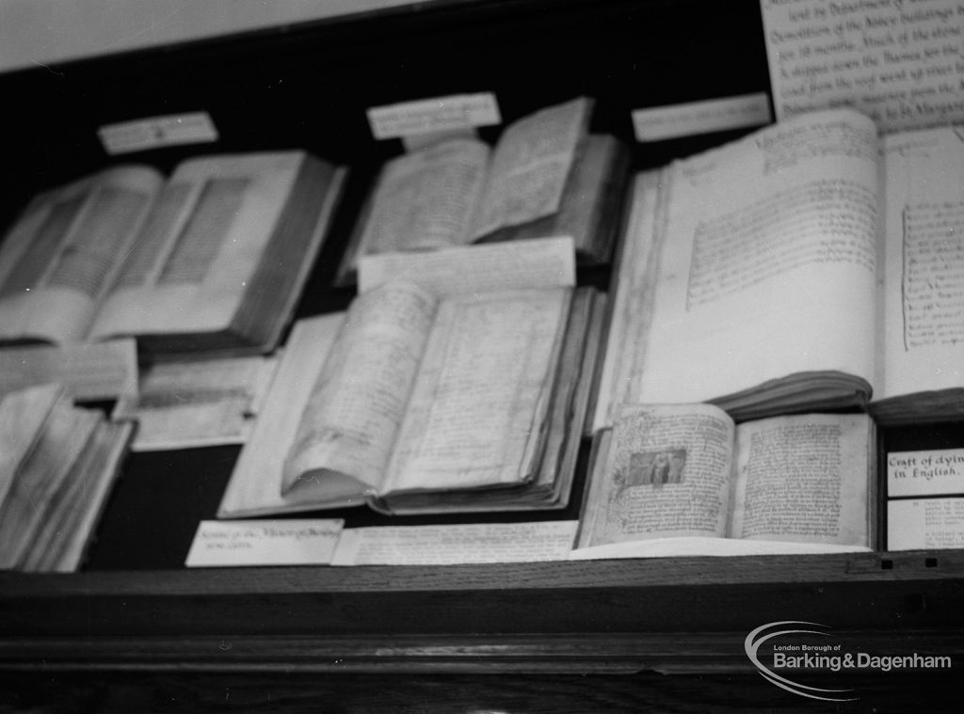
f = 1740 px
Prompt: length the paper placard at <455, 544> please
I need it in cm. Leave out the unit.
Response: 21.5

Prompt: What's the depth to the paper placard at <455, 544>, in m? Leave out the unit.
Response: 1.574

